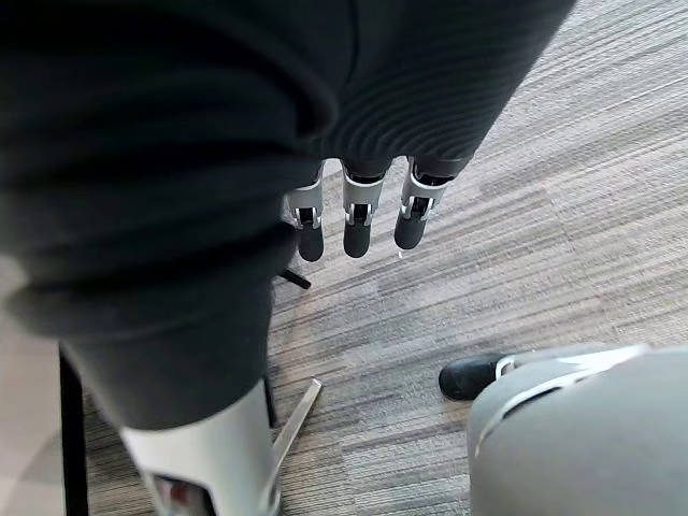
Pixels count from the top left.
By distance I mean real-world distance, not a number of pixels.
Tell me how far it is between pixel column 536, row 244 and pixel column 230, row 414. 56.9 centimetres
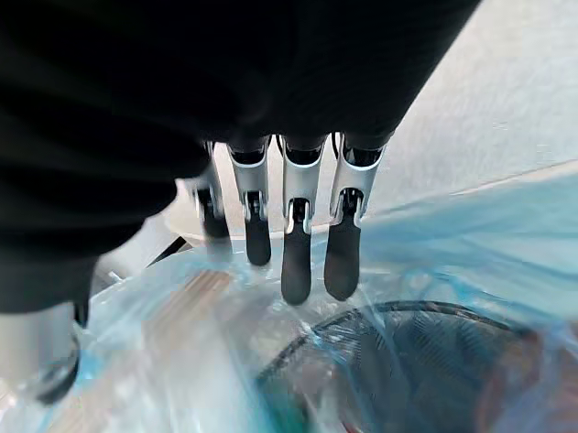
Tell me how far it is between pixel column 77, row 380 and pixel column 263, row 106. 18.6 centimetres
